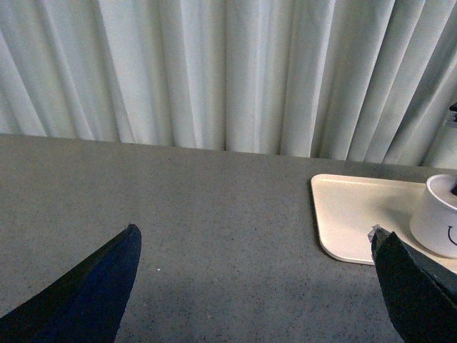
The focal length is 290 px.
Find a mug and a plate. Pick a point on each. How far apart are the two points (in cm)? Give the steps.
Mug: pixel (436, 225), depth ~ 37.9 cm
Plate: pixel (349, 214), depth ~ 49.3 cm
Offset in the image plane ~ 6.9 cm
Depth offset = 49.3 - 37.9 = 11.4 cm
Total distance = sqrt(offset in the image plane**2 + depth offset**2) = sqrt(6.9**2 + 11.4**2) = 13.3 cm
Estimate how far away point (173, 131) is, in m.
0.69
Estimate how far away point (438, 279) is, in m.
0.07
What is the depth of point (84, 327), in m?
0.07
